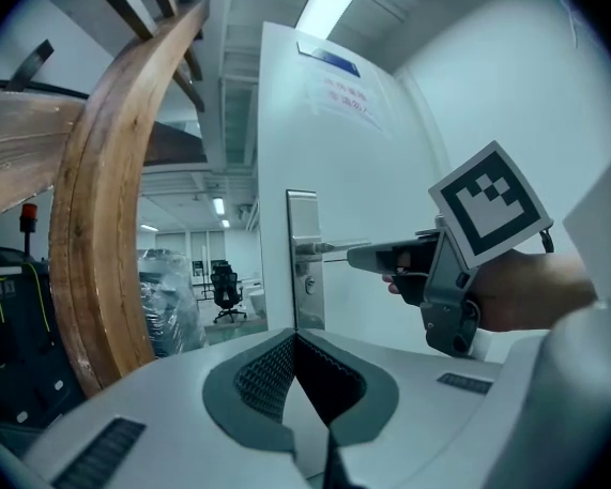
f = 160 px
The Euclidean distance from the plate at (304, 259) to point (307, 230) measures 0.06 metres.
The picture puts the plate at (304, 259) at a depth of 0.33 metres.
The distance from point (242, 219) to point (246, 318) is 1.99 metres.
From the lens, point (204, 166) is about 1.93 metres away.
